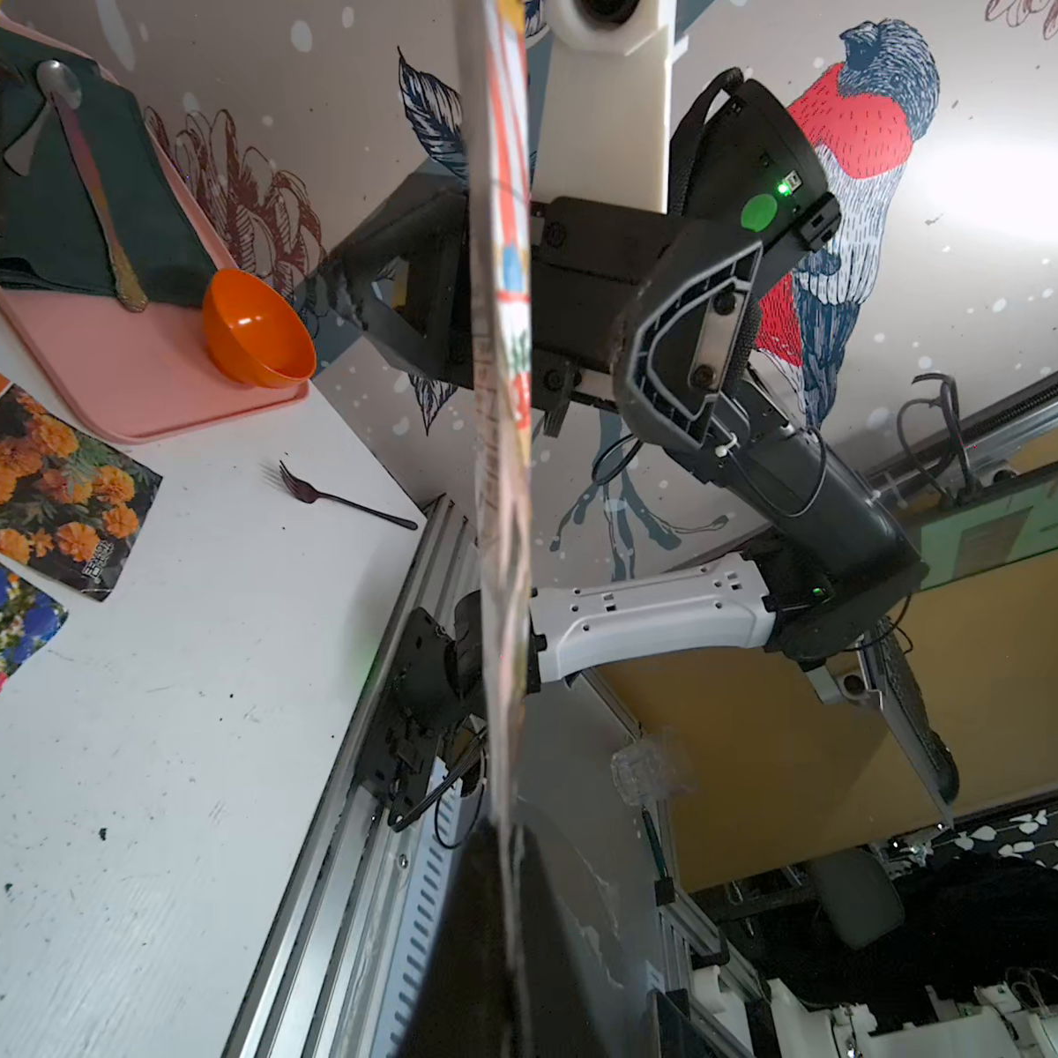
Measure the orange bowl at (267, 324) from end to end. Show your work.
Actual span ~ 11.4 cm
Opposite edges: (223, 271), (281, 387)
Span in pixels = sqrt((281 - 223)**2 + (387 - 271)**2) = 130 px
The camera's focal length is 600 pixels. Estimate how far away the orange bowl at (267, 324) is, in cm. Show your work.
Distance from the camera = focal length * actual span / span in pixels = 600 * 11.4 / 130 = 52.6 cm
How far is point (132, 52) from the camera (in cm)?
61.6
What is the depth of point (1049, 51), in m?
0.53
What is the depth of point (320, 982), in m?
0.37
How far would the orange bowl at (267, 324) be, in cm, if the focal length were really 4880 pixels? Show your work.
Distance from the camera = focal length * actual span / span in pixels = 4880 * 11.4 / 130 = 427.9 cm
